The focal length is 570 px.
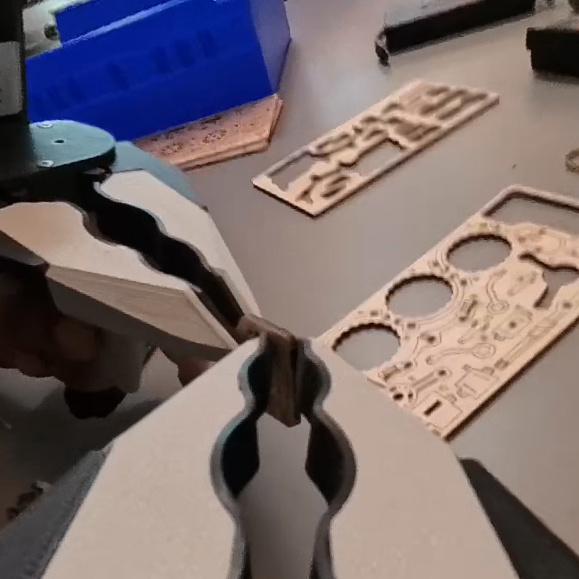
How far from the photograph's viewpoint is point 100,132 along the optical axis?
9.82 inches

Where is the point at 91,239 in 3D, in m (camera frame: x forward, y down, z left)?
(0.186, -0.013, 0.063)

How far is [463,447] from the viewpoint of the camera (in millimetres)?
217

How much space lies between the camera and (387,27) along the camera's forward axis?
1.872 ft

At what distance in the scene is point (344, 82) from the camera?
566 mm

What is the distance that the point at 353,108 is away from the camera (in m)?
0.512

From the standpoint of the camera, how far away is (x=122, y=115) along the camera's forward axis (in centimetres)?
60.1

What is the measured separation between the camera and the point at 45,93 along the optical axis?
1.933 feet

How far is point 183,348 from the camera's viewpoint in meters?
0.165

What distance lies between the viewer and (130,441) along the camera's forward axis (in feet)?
0.307

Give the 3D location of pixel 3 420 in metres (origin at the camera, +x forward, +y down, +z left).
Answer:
(0.326, 0.081, 0.169)
